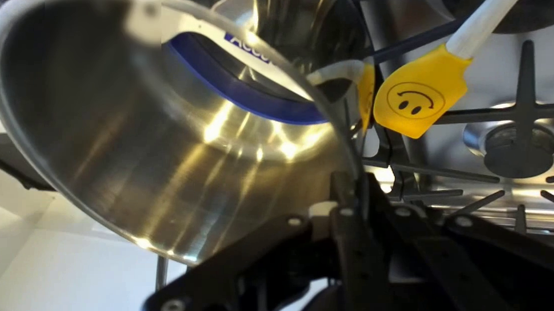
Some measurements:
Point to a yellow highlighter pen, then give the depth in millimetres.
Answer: I can't find the yellow highlighter pen in this picture.
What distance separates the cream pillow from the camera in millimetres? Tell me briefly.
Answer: There isn't a cream pillow in this view.
